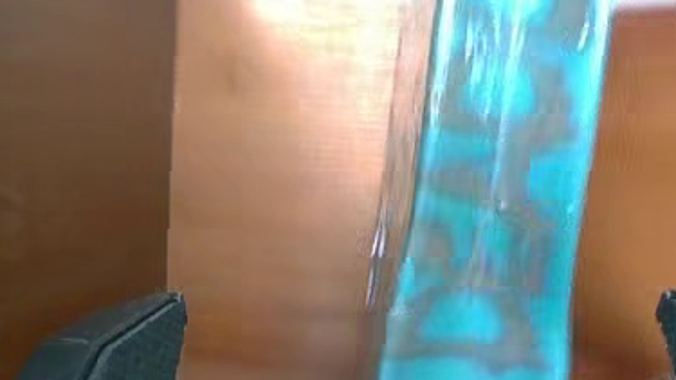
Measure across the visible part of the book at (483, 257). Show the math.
Actual size ≈ 2.5 cm
Endpoints: (403, 245), (574, 271)
Size in pixels = √((574 − 403)² + (271 − 245)²) = 173 px
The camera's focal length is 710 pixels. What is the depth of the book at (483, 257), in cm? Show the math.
Distance = focal length × actual size / size in pixels = 710 × 2.5 / 173 = 10.3 cm
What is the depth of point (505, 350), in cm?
9.7
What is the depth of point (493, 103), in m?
0.096
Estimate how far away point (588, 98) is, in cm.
9.8
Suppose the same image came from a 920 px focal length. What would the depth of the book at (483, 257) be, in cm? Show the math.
Distance = focal length × actual size / size in pixels = 920 × 2.5 / 173 = 13.3 cm
